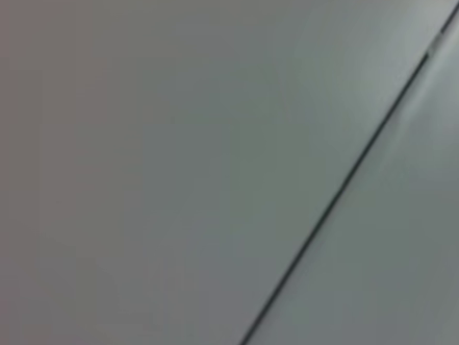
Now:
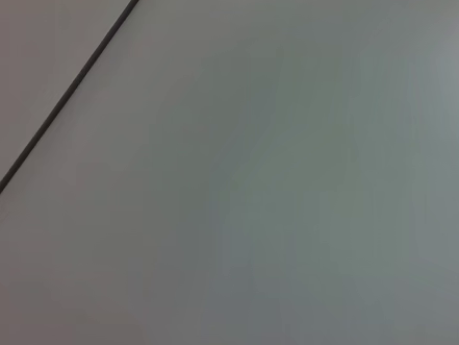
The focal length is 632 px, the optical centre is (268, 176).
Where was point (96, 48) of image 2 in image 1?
[294, 256]
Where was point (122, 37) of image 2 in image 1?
[316, 244]
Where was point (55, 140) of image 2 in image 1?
[261, 342]
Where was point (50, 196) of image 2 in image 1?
out of view
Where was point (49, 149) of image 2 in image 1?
out of view
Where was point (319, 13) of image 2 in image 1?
out of view
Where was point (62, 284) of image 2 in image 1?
out of view
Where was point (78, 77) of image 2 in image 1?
[280, 282]
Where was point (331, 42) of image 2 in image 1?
out of view
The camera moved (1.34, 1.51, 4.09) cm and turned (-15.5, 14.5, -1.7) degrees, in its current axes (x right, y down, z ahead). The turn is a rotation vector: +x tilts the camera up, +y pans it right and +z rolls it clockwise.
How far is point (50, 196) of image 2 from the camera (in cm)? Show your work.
In image 1: out of view, so can't triangulate
Depth: about 38.0 cm
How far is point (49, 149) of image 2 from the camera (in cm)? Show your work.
In image 1: out of view, so can't triangulate
Depth: about 38.9 cm
